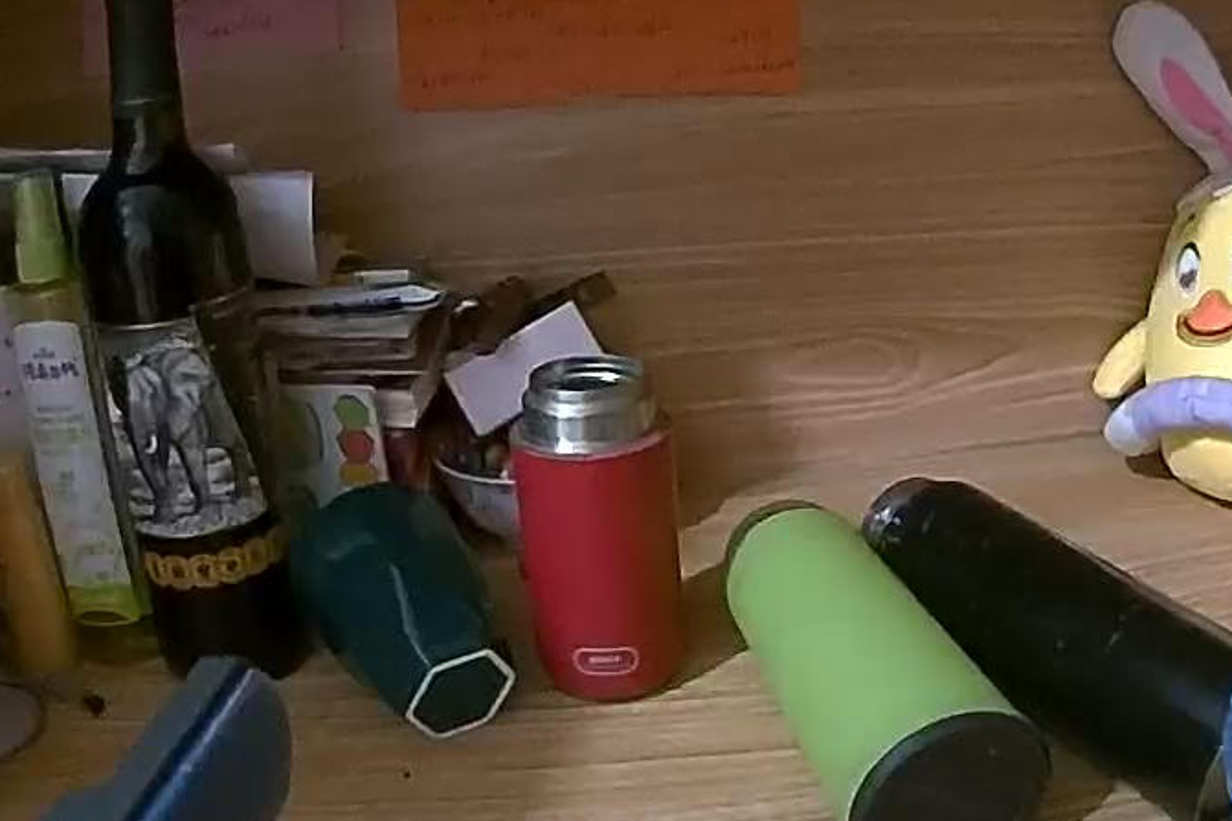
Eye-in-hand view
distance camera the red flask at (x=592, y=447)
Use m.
0.398 meters or so.
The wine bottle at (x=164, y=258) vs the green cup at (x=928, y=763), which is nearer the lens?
That's the green cup.
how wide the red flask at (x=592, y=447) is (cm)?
5.8 centimeters
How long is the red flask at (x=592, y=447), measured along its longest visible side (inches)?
It comes to about 5.3 inches.
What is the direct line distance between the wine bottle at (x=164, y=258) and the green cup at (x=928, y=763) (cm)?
Best guess: 31.7 centimeters.
